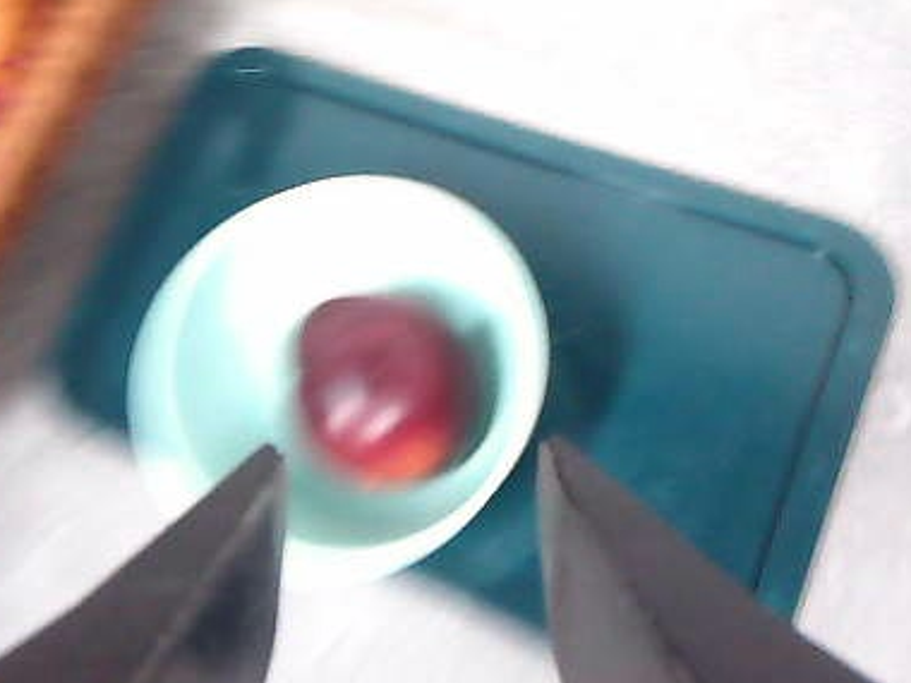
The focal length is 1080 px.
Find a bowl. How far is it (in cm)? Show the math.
Location: (214, 360)
Opposite edges: (173, 270), (509, 473)
Size in the image = √((509 - 173)² + (473 - 270)²) = 393 px
Actual size ≈ 12.0 cm
Depth = focal length × actual size / size in the image = 1080 × 12.0 / 393 = 33.0 cm
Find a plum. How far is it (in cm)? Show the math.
Location: (384, 377)
Opposite edges: (385, 295), (385, 485)
Size in the image = 485 - 295 = 190 px
Actual size ≈ 5.5 cm
Depth = focal length × actual size / size in the image = 1080 × 5.5 / 190 = 31.3 cm
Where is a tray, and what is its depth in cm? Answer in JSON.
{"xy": [715, 312], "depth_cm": 35.5}
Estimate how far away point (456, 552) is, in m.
0.347
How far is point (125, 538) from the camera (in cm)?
37.5
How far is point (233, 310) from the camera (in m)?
0.346
